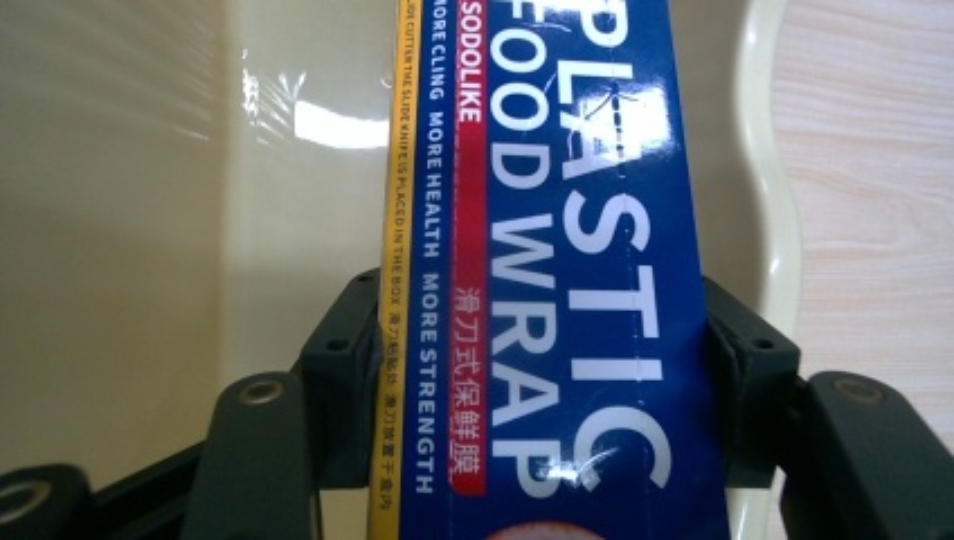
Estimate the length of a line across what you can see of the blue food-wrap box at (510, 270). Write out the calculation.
Physical size: about 5.5 cm
Edges: (383, 270), (698, 270)
Size in pixels = 698 - 383 = 315 px
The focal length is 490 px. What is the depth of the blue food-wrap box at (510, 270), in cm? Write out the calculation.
Depth = focal length * physical size / size in pixels = 490 * 5.5 / 315 = 8.6 cm
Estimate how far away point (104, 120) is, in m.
0.131
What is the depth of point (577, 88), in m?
0.094
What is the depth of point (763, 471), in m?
0.078
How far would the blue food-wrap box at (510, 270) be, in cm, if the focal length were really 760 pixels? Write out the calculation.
Depth = focal length * physical size / size in pixels = 760 * 5.5 / 315 = 13.3 cm
